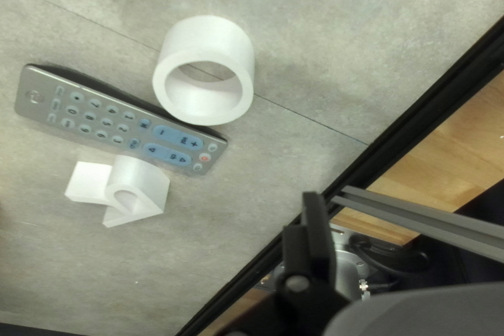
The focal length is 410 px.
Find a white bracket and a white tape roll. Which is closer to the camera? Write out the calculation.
White bracket: pixel (125, 186), depth ≈ 34.5 cm
White tape roll: pixel (206, 39), depth ≈ 25.3 cm
Depths: 25.3 < 34.5
Closer to the camera: white tape roll
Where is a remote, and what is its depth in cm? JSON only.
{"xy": [65, 99], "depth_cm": 28.9}
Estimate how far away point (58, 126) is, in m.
0.308
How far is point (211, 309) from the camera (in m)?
0.613
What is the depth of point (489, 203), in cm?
42.7
